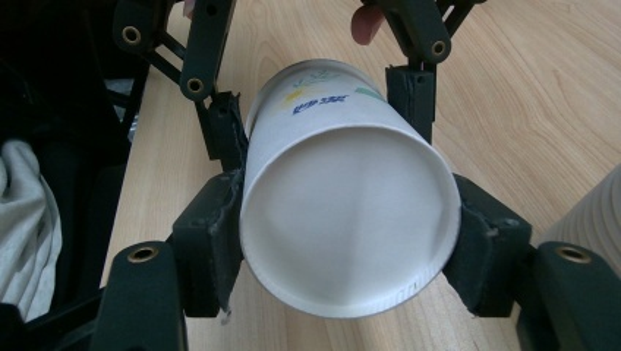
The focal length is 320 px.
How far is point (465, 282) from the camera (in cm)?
7.7
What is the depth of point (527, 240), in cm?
6.7
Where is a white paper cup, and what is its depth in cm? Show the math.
Pixel: (350, 220)
Opposite edges: (252, 269), (410, 126)
Size in the image = √((410 - 252)² + (269 - 126)²) = 213 px
Actual size ≈ 4.9 cm
Depth = focal length · actual size / size in the image = 320 · 4.9 / 213 = 7.4 cm
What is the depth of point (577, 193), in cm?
18.8
